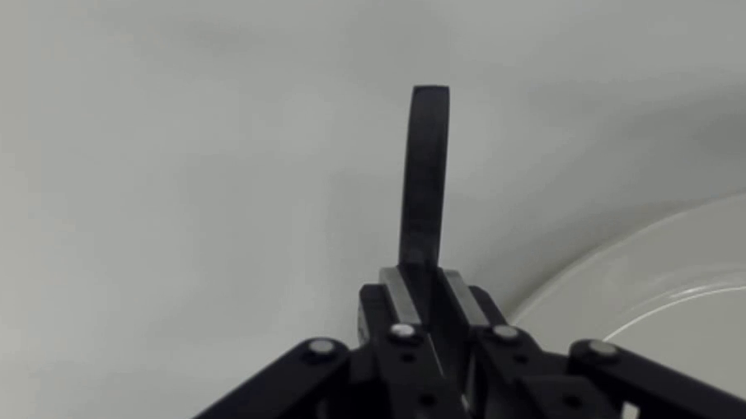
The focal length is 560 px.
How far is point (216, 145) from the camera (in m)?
0.212
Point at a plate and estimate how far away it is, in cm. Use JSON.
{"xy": [649, 314], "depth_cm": 23.2}
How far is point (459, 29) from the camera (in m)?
0.197
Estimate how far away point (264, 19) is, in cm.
19.6
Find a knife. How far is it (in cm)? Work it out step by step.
Pixel: (426, 173)
Edges: (417, 269), (431, 86)
Apparent size = sqrt((431 - 417)^2 + (269 - 86)^2) = 184 px
Actual size ≈ 5.4 cm
Depth = focal length * actual size / apparent size = 560 * 5.4 / 184 = 16.4 cm
